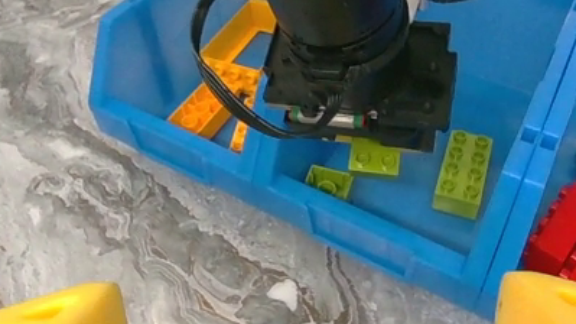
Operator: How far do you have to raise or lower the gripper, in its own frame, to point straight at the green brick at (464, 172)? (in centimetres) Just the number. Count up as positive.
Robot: -15.3
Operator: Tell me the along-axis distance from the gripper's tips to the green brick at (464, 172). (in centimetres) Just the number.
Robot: 27.0
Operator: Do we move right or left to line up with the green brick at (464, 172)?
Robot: right
